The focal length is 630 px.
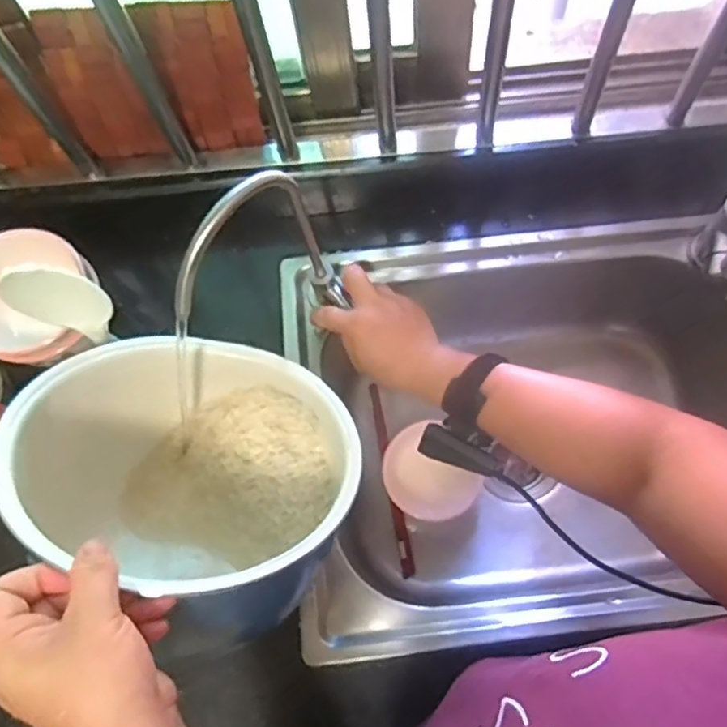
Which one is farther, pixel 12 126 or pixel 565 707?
pixel 12 126

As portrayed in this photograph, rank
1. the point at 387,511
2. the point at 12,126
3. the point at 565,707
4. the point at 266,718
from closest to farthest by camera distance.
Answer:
the point at 565,707 < the point at 266,718 < the point at 12,126 < the point at 387,511

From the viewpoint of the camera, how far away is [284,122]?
61.0cm

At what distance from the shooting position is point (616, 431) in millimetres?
423

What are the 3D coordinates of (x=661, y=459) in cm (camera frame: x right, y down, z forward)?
(19.3, 6.2, 38.8)

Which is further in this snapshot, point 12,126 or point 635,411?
point 12,126

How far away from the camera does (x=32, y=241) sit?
59.7 cm

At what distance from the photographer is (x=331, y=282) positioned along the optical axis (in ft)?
2.062

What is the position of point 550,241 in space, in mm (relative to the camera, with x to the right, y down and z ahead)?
(200, -129, 664)

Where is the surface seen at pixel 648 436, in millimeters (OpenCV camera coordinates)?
(192, 49, 405)

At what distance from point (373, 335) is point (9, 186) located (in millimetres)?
416

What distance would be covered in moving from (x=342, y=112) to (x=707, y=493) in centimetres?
52.7

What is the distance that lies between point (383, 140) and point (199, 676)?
52.1 cm

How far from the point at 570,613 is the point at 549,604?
0.070 ft

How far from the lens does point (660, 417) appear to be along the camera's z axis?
41.4cm

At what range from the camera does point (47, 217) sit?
711mm

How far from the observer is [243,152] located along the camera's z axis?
0.670m

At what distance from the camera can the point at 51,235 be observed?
599mm

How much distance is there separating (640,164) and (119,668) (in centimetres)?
64.6

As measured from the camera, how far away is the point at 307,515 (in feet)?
1.673

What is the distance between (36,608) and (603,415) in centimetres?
37.2

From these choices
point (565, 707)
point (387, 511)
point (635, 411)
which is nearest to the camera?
point (565, 707)

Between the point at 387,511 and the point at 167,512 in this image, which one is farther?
the point at 387,511
